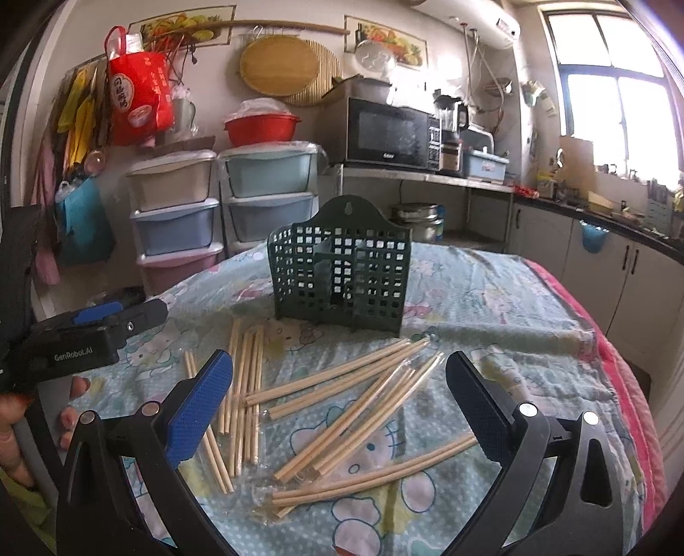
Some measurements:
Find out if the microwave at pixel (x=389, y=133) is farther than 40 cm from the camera Yes.
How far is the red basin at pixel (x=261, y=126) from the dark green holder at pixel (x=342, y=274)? 72.0 cm.
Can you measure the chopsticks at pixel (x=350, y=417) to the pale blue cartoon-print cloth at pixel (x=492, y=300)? 32.7 cm.
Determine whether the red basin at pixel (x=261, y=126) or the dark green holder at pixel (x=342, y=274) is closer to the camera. The dark green holder.
